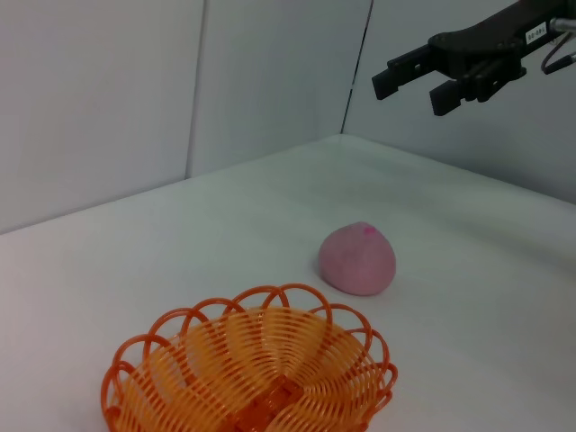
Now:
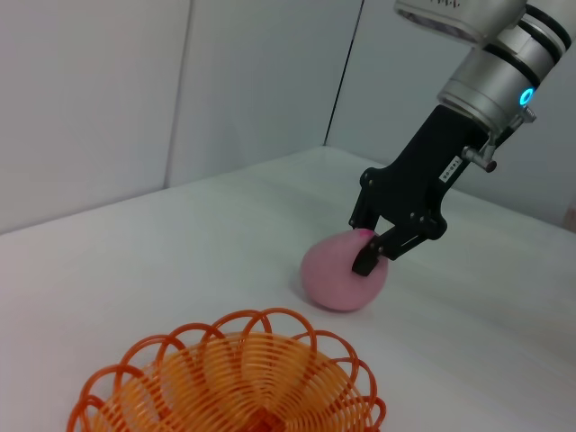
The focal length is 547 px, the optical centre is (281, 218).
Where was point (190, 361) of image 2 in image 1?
[213, 332]
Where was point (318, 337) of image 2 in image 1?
[333, 311]
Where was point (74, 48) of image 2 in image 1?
[96, 45]
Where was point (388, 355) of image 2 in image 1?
[403, 328]
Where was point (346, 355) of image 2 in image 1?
[361, 326]
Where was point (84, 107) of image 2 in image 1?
[107, 102]
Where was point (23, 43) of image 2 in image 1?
[49, 42]
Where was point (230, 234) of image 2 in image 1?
[250, 220]
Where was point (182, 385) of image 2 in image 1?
[206, 355]
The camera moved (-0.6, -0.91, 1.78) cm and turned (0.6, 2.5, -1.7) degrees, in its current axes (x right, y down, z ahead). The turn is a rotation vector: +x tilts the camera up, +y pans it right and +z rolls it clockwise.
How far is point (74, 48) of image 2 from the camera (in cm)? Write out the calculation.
Same point in image 1: (96, 45)
Lens distortion: small
Corrected for the turn = (96, 45) rotated by (-0.6, -2.5, 1.7) degrees = (75, 43)
Parallax in y = 43 − 48 = -5 px, too small to triangulate
Estimated depth ≈ 43.3 cm
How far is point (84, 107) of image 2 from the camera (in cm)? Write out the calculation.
Same point in image 1: (107, 102)
Lens distortion: small
Corrected for the turn = (107, 102) rotated by (-0.6, -2.5, 1.7) degrees = (84, 101)
Parallax in y = 101 − 107 = -6 px, too small to triangulate
Estimated depth ≈ 46.3 cm
